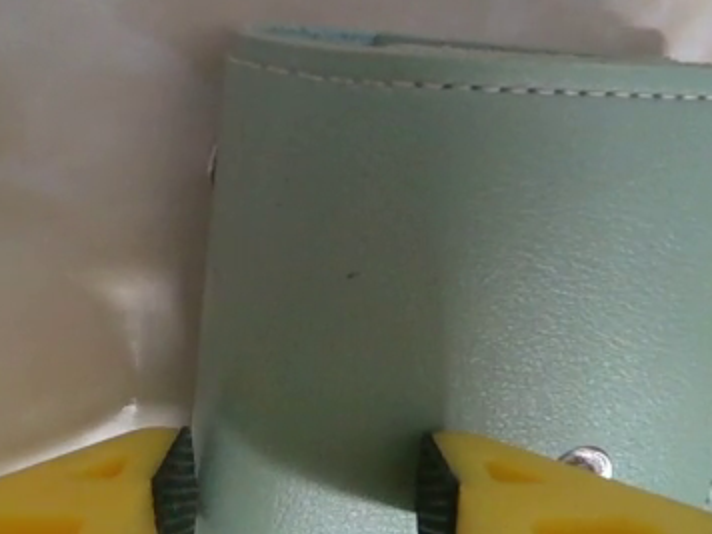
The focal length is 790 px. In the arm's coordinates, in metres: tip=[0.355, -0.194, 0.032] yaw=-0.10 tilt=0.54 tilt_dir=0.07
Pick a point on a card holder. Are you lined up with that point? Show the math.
Card holder: pixel (515, 255)
Spot straight below the gripper: (307, 467)
Gap right in the picture: about 0.019 m
Gap up in the picture: about 0.027 m
Picture right, in the arm's axes = (cos(yaw), sin(yaw)) = (cos(-0.10), sin(-0.10)) = (0.995, -0.100)
Picture up, in the arm's axes = (-sin(yaw), cos(yaw)) = (0.100, 0.995)
Move = gap right * picture right + gap up * picture up = 0.019 * (0.995, -0.100) + 0.027 * (0.100, 0.995) = (0.022, 0.025) m
New position = tip + move = (0.355, -0.194) + (0.022, 0.025) = (0.377, -0.169) m
Length of the move = sqrt(0.022^2 + 0.025^2) = 0.033 m
Lined up (within 0.02 m)? 0.033 >= 0.02, so no
